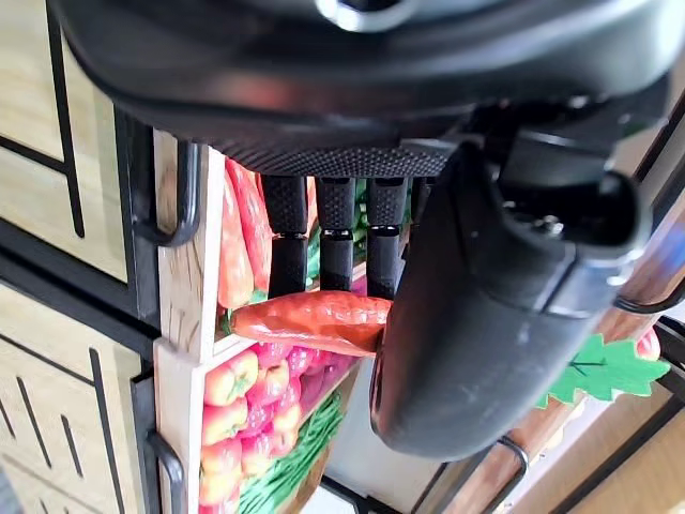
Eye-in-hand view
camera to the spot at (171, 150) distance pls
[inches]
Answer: 9.7 in
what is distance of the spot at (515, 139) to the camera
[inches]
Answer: 2.0 in
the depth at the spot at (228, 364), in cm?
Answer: 37.9 cm
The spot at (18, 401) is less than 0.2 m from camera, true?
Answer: No
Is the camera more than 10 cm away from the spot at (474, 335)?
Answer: No
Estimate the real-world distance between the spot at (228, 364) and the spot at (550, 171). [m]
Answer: 0.394 m
